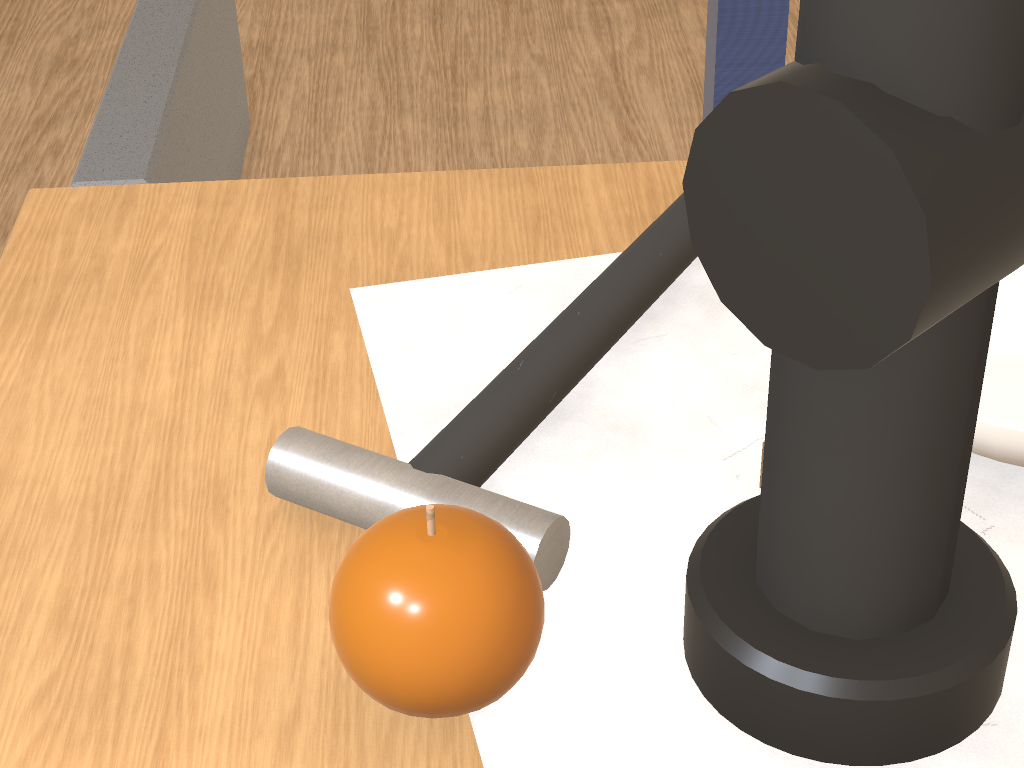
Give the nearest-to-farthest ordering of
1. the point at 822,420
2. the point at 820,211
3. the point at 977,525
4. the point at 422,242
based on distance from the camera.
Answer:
the point at 820,211, the point at 822,420, the point at 977,525, the point at 422,242

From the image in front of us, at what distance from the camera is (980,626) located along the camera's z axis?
0.499 meters

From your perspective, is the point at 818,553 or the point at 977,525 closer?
the point at 818,553

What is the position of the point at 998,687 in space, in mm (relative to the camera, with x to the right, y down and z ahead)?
(148, 92, 509)

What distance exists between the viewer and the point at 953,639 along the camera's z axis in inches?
19.47

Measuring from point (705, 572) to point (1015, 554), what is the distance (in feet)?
0.417

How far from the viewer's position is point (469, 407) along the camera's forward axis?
61.7 cm

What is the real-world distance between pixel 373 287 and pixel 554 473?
0.514ft

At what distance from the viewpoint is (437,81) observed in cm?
247.2

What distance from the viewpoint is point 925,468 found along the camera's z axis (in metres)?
0.462

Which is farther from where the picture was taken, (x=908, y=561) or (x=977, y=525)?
(x=977, y=525)

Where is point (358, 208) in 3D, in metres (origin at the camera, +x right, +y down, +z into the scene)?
(-0.073, -0.084, 0.797)

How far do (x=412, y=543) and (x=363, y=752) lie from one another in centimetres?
6.8

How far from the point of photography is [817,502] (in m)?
0.474

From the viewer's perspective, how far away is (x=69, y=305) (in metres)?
0.730

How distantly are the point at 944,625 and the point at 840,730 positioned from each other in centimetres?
4.5

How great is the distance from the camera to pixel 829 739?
1.612 feet

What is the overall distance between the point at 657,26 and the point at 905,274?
229.1cm

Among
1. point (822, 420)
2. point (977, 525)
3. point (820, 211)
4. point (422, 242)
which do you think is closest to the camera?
point (820, 211)

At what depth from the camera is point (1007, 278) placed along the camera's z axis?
27.14 inches

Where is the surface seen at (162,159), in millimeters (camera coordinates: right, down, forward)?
(-342, -220, 1640)

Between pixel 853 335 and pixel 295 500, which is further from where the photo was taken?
pixel 295 500

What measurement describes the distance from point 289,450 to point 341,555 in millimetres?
42
